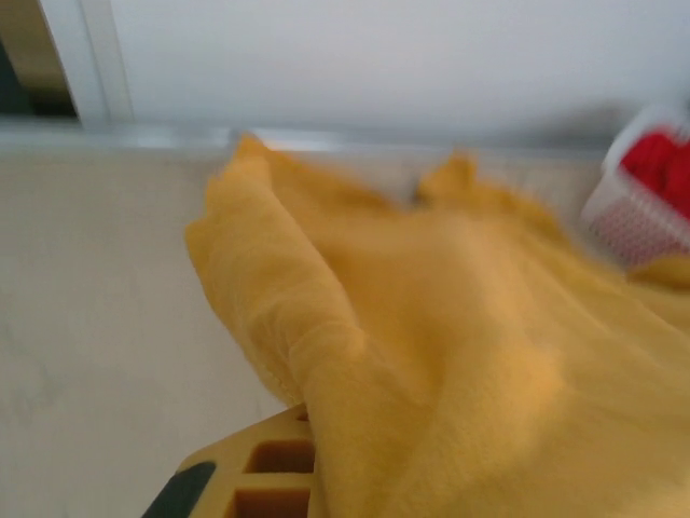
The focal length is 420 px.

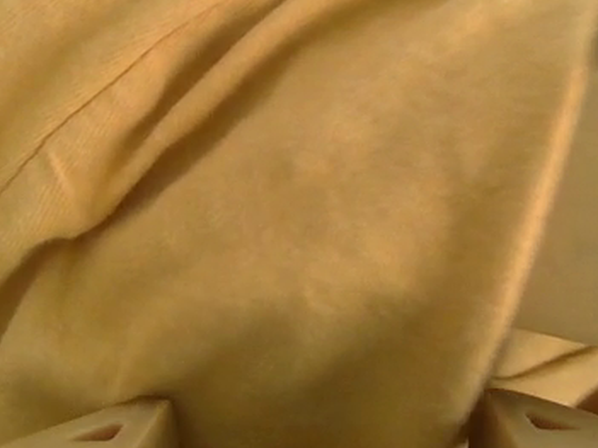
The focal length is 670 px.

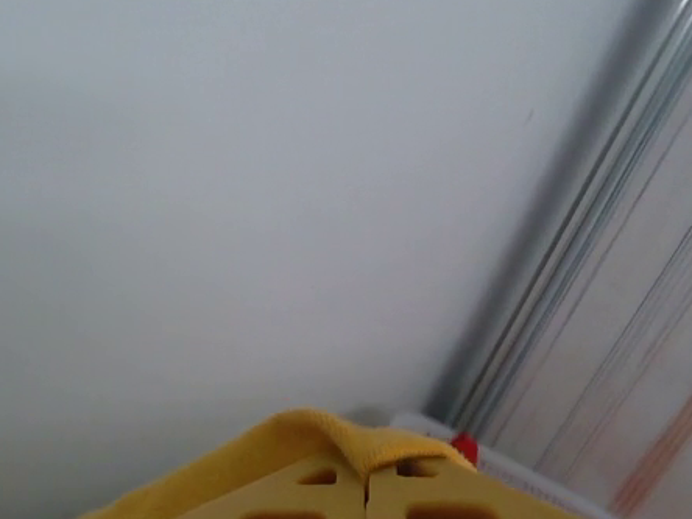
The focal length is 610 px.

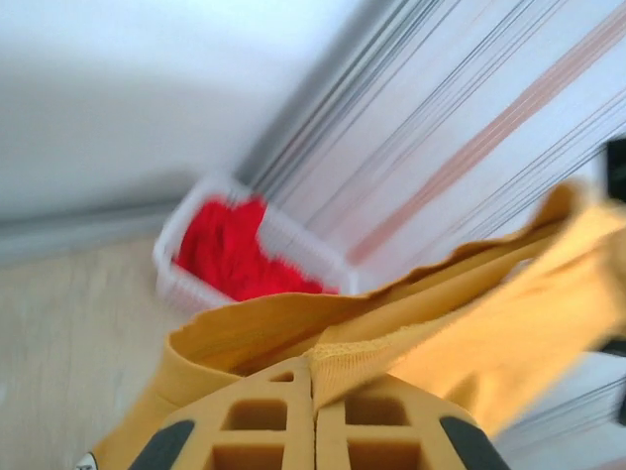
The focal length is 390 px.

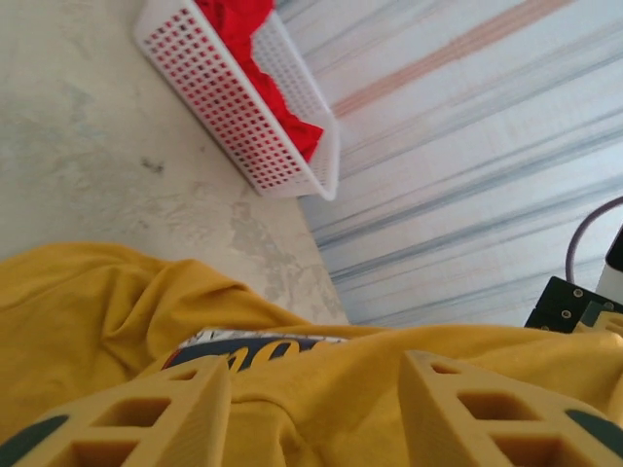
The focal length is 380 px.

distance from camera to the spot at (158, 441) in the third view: 68.3 centimetres
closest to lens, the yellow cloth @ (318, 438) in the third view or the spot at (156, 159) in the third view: The yellow cloth @ (318, 438) in the third view
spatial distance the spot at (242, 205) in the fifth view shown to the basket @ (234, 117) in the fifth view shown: 12.2 centimetres
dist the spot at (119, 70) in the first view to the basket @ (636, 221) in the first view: 65.1 centimetres
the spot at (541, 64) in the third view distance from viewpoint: 70.6 centimetres
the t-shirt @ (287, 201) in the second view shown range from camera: 8.2 centimetres
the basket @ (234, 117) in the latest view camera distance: 47.0 centimetres
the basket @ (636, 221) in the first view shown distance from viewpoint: 51.4 centimetres
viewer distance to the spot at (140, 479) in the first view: 31.7 centimetres
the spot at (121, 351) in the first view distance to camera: 35.9 centimetres
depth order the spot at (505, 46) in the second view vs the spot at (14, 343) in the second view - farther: The spot at (14, 343) in the second view
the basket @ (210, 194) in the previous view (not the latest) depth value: 68.2 centimetres
